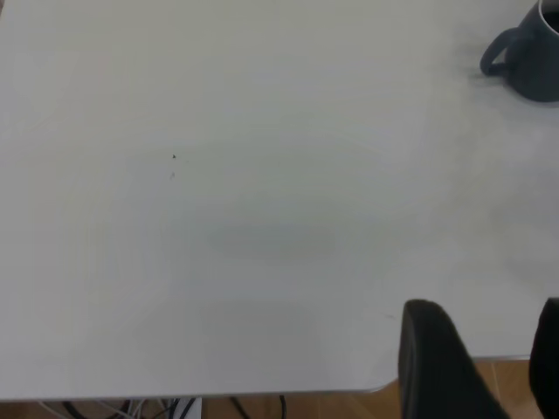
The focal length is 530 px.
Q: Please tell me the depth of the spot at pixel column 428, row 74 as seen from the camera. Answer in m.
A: 0.585
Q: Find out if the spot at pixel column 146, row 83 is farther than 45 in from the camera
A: nope
